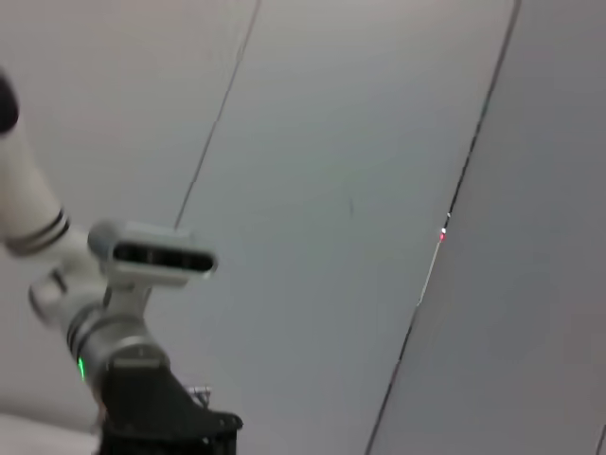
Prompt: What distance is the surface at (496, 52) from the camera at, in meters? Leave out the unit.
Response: 1.01

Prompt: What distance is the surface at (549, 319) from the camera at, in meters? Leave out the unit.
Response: 0.74

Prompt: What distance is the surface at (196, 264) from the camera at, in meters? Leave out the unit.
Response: 0.44

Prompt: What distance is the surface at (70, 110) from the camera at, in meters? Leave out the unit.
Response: 0.83

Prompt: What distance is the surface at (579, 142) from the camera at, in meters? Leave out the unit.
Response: 0.78

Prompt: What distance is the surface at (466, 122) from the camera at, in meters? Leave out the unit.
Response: 1.00

